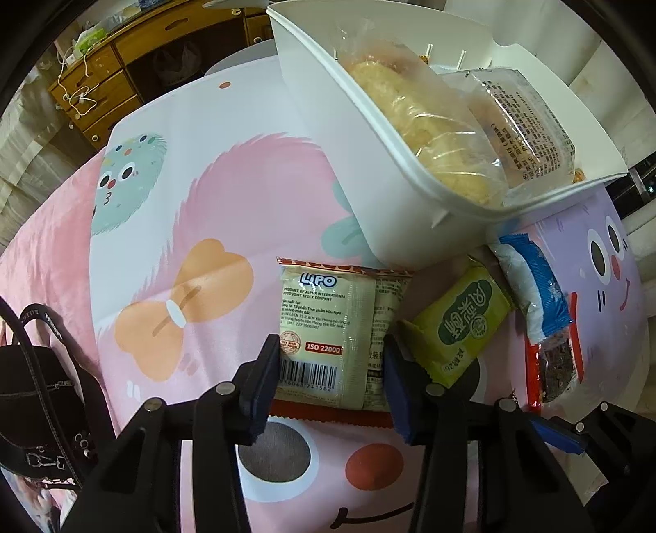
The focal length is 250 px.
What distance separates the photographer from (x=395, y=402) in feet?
0.280

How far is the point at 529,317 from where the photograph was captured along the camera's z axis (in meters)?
0.114

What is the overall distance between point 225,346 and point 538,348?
199 mm

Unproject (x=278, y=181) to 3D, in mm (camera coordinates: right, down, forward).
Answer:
(-32, -65, 157)

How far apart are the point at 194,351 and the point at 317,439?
0.279ft

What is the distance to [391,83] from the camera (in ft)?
0.238

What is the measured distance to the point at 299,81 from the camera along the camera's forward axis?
12.9 cm

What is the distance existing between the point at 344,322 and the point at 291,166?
112mm

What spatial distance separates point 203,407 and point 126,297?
124 millimetres

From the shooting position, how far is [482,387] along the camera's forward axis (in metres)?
0.125

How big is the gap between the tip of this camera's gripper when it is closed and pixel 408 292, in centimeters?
5.5

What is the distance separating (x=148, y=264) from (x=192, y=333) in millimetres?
60

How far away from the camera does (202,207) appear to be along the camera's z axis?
0.497 feet

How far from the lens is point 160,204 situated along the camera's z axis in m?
0.152

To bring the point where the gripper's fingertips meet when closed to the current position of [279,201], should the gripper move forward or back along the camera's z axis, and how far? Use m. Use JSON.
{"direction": "forward", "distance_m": 0.023}

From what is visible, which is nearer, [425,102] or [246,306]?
[425,102]

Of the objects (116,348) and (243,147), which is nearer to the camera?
(116,348)

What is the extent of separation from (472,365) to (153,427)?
16.0 cm

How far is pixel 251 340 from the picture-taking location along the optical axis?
131 millimetres

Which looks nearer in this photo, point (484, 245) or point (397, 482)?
point (397, 482)

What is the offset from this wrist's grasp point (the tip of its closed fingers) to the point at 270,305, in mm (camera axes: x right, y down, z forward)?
(-30, -20, 6)

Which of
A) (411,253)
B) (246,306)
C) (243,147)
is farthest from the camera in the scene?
(243,147)

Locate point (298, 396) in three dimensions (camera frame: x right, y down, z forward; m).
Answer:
(-0.013, 0.057, 0.113)

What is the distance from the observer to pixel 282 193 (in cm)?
15.5

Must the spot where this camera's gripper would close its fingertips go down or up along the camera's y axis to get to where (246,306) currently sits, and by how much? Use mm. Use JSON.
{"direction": "up", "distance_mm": 19}

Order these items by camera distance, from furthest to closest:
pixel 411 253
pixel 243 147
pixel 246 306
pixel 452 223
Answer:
pixel 243 147
pixel 246 306
pixel 411 253
pixel 452 223

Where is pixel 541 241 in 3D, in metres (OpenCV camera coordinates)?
(0.181, -0.031, 0.153)
